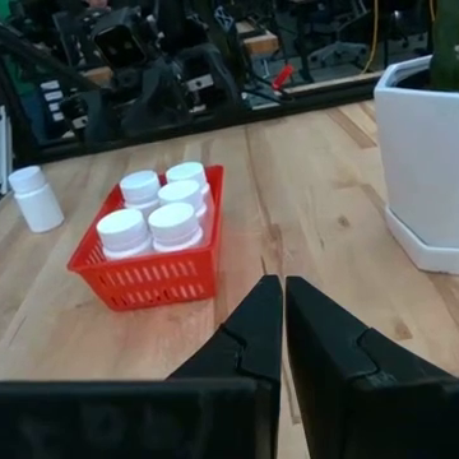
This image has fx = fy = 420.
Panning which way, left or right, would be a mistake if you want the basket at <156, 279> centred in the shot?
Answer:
right
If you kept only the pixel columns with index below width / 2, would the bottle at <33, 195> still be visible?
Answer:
yes
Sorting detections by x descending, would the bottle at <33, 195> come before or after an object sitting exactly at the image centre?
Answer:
after
